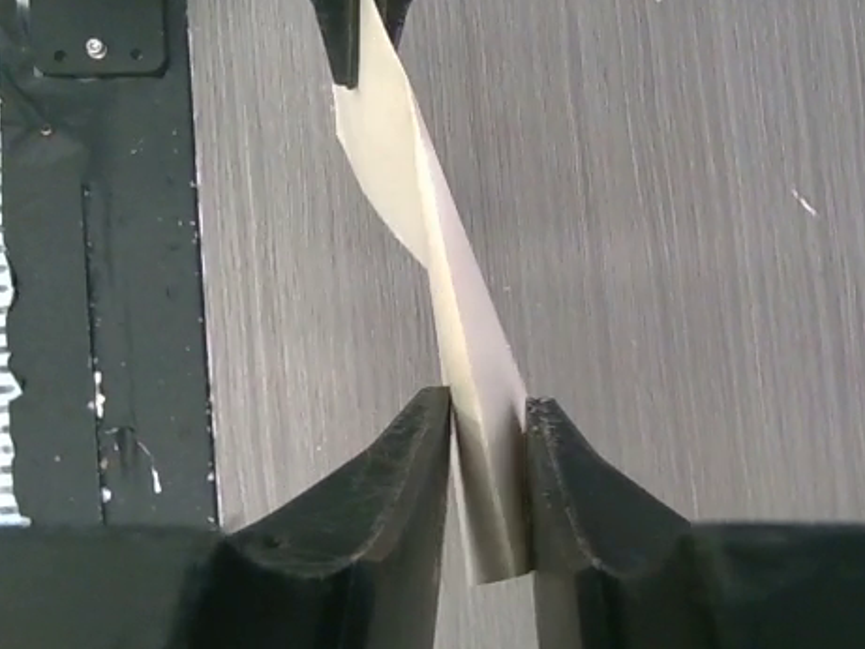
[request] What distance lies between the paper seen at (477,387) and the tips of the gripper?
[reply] 0.5 in.
